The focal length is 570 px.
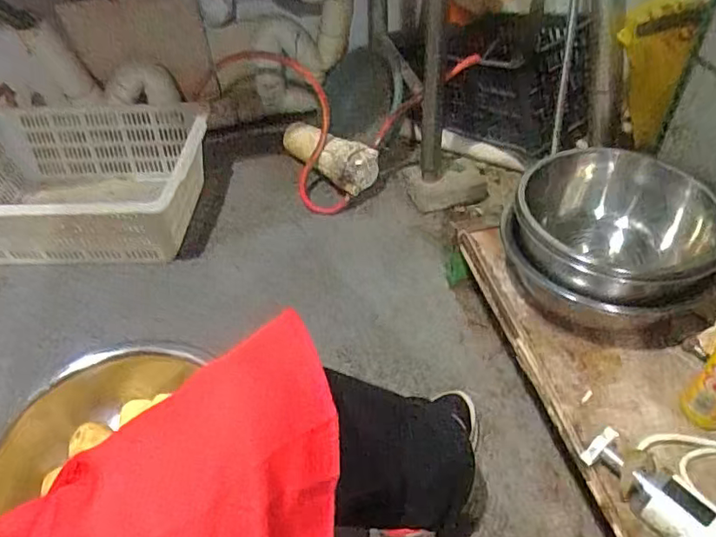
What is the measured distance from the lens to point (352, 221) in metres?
1.252

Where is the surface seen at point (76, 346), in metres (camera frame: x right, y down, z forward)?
(-0.520, 0.144, 1.041)

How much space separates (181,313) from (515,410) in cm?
64.6

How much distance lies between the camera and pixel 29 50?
1.259 metres

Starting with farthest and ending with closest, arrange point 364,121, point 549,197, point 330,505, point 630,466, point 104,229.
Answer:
point 364,121 → point 104,229 → point 549,197 → point 630,466 → point 330,505

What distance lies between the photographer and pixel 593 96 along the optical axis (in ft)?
3.923

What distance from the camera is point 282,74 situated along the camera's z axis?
4.809ft

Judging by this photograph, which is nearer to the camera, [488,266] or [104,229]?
[488,266]

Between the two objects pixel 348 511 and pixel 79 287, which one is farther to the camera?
pixel 79 287

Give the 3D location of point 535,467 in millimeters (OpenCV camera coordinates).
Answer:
(264, 295, 857)

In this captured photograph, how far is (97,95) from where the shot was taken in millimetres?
1376

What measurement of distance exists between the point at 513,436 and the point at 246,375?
0.603m

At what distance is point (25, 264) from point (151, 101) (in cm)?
48.2

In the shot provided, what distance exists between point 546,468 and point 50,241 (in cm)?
103.5

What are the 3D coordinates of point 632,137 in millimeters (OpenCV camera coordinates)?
(580, -277, 1228)

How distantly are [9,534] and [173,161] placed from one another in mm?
1102

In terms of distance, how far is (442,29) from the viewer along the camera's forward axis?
1.553 metres

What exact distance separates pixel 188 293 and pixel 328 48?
80.0 cm

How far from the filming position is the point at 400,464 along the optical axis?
59.0 centimetres

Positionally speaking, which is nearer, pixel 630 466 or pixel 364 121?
pixel 630 466

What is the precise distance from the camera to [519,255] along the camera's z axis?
889mm

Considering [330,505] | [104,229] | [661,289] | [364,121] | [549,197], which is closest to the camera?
[330,505]

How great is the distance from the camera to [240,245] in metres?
1.216
